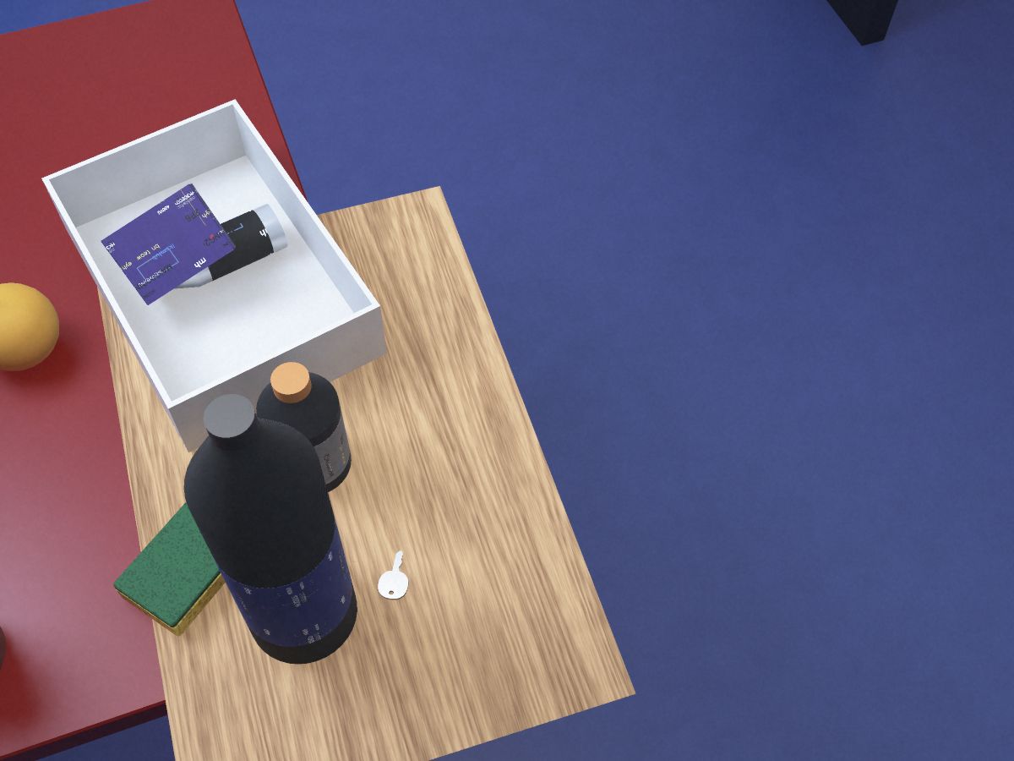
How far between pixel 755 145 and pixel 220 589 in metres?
1.752

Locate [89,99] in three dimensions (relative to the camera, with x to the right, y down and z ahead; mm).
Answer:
(-453, -305, 1261)

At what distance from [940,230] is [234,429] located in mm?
1918

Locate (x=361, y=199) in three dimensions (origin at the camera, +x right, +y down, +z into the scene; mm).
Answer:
(-290, -359, 2310)

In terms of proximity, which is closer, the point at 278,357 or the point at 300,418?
the point at 300,418

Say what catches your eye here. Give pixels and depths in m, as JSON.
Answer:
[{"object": "sponge", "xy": [172, 575], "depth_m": 0.935}, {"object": "key", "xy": [394, 581], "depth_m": 0.959}]

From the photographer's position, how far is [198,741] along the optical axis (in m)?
0.890

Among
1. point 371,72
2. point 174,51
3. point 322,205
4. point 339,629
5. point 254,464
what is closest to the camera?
point 254,464

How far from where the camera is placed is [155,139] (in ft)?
3.714

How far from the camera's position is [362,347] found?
1053 millimetres

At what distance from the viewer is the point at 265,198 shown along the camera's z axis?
118.2cm

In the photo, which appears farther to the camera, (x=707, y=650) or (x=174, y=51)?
(x=707, y=650)

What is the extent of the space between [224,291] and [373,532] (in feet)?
0.977

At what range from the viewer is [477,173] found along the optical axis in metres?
2.350

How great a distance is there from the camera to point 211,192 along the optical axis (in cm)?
118.6

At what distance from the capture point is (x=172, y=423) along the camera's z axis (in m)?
1.030

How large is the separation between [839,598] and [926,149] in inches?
40.80

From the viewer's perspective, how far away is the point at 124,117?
1246 mm
